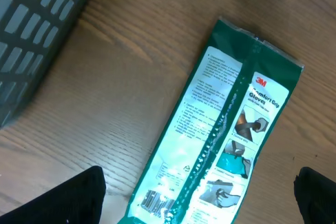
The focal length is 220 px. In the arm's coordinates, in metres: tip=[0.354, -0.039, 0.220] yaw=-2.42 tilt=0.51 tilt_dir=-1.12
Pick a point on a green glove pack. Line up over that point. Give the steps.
Green glove pack: pixel (218, 141)
Spot straight below the gripper: (175, 131)
Error right in the image ≈ 0.052 m
Error up in the image ≈ -0.012 m
Image right, in the arm's axes = (cos(yaw), sin(yaw)) = (cos(-2.42), sin(-2.42)) = (-0.751, -0.661)
Image up, in the arm's axes = (-sin(yaw), cos(yaw)) = (0.661, -0.751)
Move = error right × image right + error up × image up = 0.052 × (-0.751, -0.661) + (-0.012) × (0.661, -0.751) = (-0.047, -0.025) m
Goal = tip + move = (0.354, -0.039) + (-0.047, -0.025) = (0.307, -0.064) m
Length of the move = √((-0.047)² + (-0.025)²) = 0.053 m
Lined up to begin with (within 0.02 m)? 0.053 ≥ 0.02, so no
